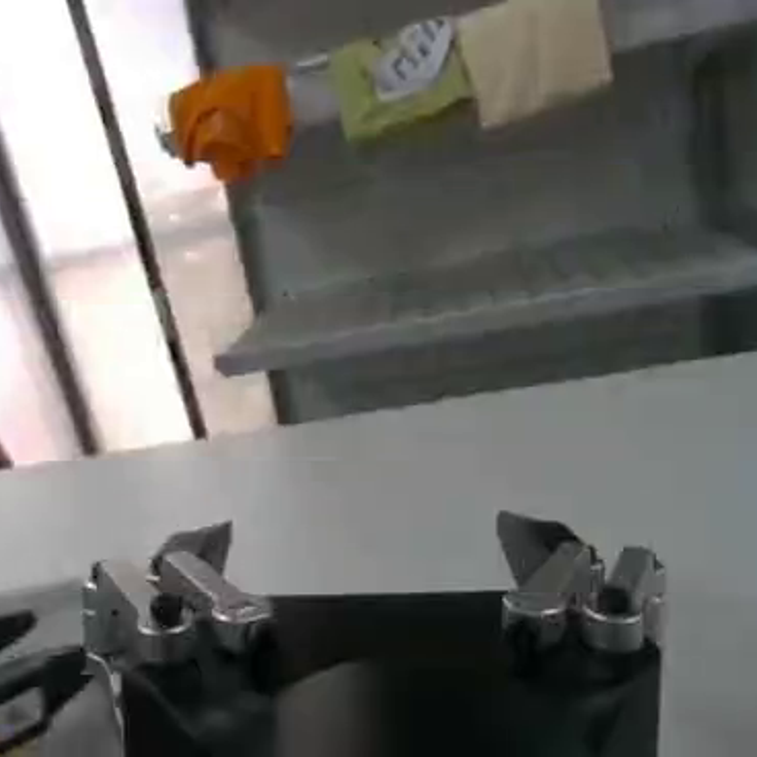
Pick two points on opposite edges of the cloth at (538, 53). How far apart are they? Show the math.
Actual span ≈ 19.1 cm
Edge pixels: (467, 73), (606, 35)
Apparent span = √((606 - 467)² + (73 - 35)²) = 144 px
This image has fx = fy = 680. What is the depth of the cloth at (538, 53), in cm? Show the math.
Depth = focal length × actual span / apparent span = 680 × 19.1 / 144 = 90.2 cm
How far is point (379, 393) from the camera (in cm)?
150.1
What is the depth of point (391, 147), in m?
1.34
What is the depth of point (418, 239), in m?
1.40
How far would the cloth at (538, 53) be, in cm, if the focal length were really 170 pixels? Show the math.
Depth = focal length × actual span / apparent span = 170 × 19.1 / 144 = 22.5 cm
